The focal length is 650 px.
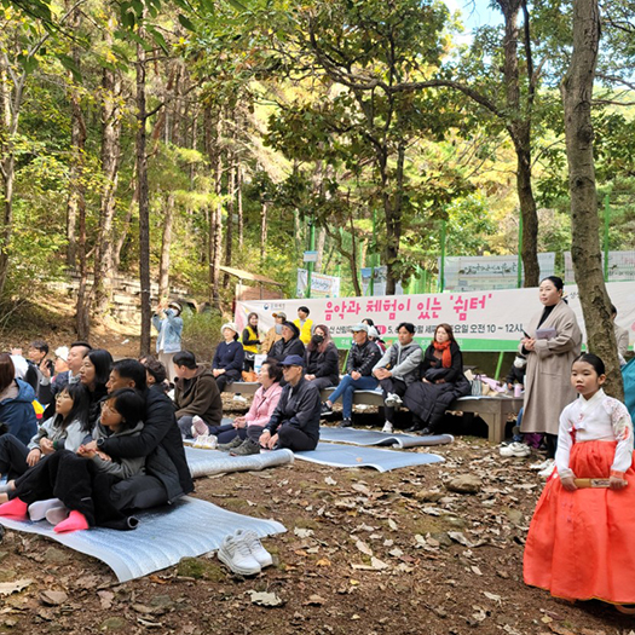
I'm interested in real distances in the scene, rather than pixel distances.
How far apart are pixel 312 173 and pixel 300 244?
336 cm

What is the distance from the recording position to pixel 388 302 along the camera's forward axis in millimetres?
12373

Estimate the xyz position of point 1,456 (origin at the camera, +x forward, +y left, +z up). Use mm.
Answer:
(5054, 2404, -1060)

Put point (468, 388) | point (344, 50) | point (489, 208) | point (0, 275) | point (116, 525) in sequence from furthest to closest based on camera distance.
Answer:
point (489, 208)
point (0, 275)
point (344, 50)
point (468, 388)
point (116, 525)

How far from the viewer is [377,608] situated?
11.8 feet

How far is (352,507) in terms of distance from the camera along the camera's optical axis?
17.0 feet

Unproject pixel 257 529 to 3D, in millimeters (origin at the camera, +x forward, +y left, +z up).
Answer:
(4419, 406, -1425)

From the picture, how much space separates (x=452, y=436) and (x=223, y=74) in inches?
252

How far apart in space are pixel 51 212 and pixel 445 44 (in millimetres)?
13478

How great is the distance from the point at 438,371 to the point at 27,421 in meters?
5.05

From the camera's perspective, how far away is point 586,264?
15.2 ft

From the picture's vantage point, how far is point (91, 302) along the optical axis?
2048cm

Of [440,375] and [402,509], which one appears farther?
[440,375]

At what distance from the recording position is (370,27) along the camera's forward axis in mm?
10546

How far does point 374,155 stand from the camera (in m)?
12.2

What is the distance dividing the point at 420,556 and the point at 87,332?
52.5 feet

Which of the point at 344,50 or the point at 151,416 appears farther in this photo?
the point at 344,50

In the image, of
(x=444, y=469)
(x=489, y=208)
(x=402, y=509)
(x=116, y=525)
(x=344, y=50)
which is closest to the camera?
(x=116, y=525)

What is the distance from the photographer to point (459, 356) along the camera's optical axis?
342 inches

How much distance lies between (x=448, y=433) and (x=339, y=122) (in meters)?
5.90

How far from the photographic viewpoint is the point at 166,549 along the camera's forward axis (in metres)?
3.94

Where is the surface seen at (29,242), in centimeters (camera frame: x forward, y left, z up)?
(1654, 719, 187)

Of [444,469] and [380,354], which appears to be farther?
[380,354]
